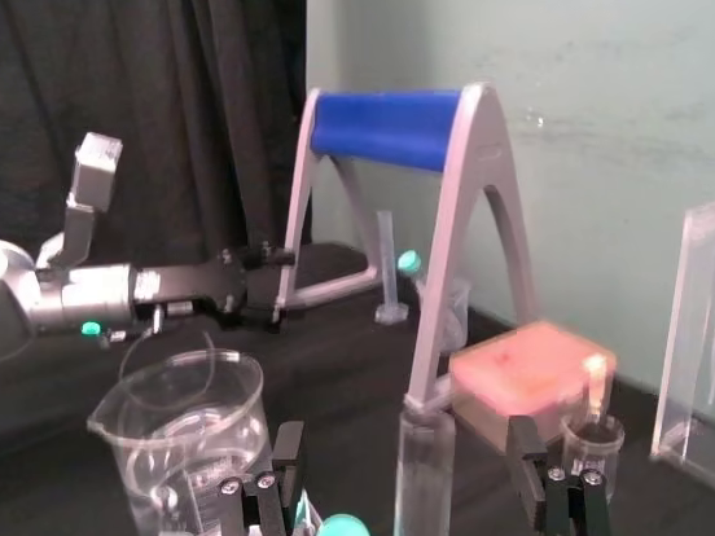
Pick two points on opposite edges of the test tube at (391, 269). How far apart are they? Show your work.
Physical size ≈ 13.3 cm
Endpoints: (391, 215), (391, 323)
Size in pixels = 323 - 215 = 108 px
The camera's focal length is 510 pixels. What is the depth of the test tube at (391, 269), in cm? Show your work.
Depth = focal length * physical size / size in pixels = 510 * 13.3 / 108 = 62.8 cm
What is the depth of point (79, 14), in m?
1.054
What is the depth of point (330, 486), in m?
0.385
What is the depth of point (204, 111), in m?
1.048
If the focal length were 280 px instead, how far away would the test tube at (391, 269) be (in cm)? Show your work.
Depth = focal length * physical size / size in pixels = 280 * 13.3 / 108 = 34.5 cm
